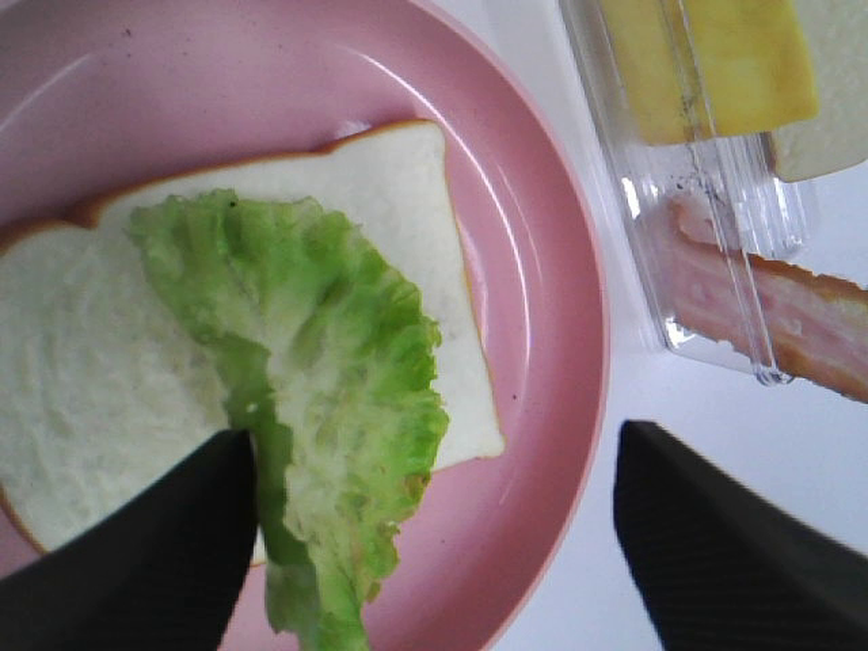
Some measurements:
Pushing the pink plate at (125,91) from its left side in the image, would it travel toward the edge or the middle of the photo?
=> The middle
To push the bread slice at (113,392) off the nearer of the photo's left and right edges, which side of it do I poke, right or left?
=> Right
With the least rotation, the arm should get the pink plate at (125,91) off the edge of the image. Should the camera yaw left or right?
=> Right
